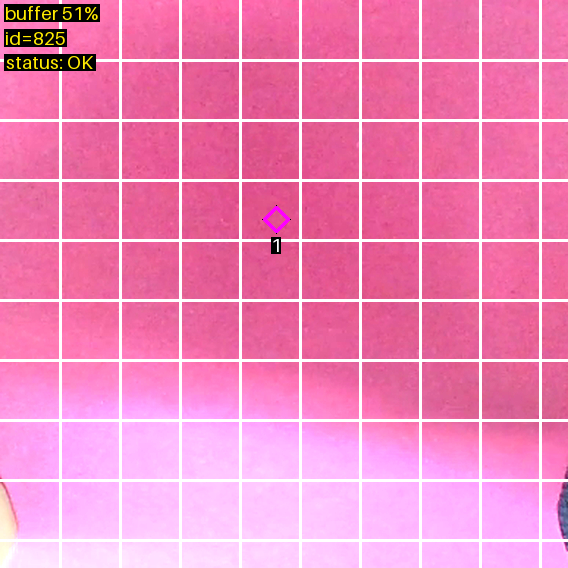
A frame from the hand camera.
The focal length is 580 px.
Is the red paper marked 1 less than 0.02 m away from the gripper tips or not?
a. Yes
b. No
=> b.
